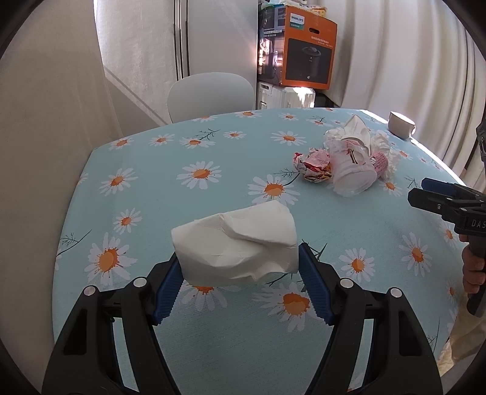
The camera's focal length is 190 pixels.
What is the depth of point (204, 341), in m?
0.105
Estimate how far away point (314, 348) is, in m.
0.098
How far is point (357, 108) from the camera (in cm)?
95.4
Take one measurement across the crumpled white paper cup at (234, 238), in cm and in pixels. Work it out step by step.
True size ≈ 4.4 cm
Endpoints: (228, 211), (245, 284)
Apparent size = sqrt((245 - 228)^2 + (284 - 211)^2) = 75 px
